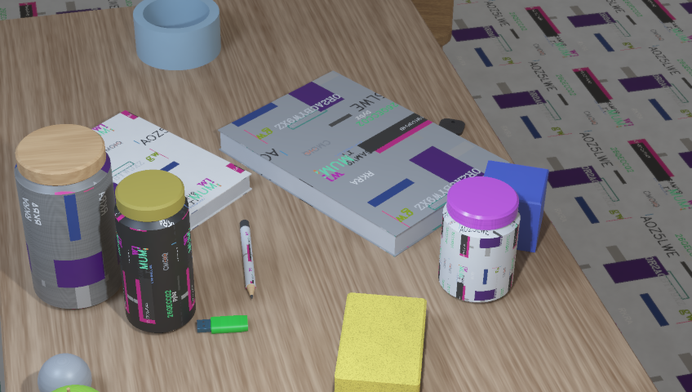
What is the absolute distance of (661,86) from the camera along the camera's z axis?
310.5 cm

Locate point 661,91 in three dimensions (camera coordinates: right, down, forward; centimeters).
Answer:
(75.2, -25.0, 308.7)

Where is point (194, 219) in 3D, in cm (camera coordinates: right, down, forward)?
(-14.4, 2.2, 123.4)

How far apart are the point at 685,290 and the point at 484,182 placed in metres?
1.478

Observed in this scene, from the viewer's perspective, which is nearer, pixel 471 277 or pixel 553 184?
pixel 471 277

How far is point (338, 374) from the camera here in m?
1.034

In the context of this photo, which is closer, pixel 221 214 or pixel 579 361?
pixel 579 361

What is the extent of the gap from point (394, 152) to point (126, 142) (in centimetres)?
27.2

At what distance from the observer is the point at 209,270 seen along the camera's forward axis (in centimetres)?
118.5

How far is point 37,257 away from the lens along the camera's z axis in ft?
3.634

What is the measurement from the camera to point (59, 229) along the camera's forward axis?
1.079m

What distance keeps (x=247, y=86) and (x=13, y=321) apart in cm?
43.1

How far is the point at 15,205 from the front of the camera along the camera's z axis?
1.261 meters

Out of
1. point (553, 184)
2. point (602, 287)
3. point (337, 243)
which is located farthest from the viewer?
point (553, 184)

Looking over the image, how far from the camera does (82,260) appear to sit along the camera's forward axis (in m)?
1.103

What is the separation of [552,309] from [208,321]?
0.303 meters

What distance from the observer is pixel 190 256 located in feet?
3.579
